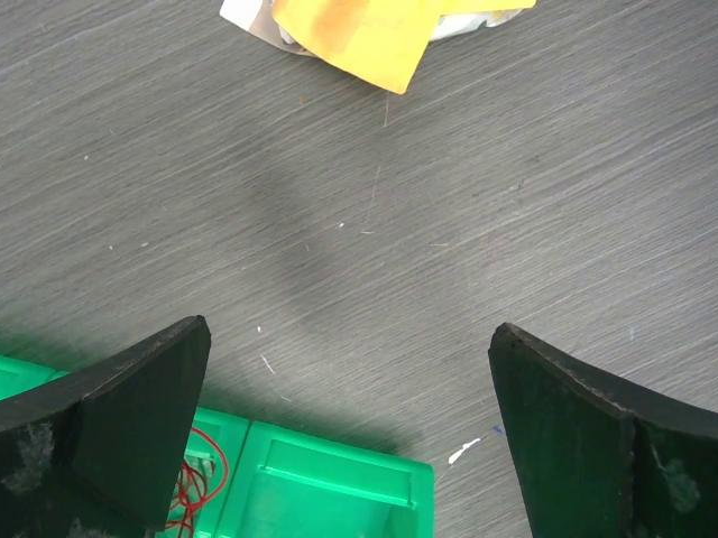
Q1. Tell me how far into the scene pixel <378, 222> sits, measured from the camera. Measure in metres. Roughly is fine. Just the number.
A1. 0.32

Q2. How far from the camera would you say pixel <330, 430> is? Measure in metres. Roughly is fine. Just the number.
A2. 0.33

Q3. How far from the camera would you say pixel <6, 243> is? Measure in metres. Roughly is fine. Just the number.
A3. 0.31

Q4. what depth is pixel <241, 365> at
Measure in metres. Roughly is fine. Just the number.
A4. 0.32

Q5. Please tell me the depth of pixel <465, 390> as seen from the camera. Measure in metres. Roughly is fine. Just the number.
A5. 0.34

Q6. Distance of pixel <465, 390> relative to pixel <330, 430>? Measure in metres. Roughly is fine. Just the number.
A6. 0.10

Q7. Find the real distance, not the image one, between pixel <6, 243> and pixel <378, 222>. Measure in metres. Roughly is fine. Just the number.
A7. 0.24

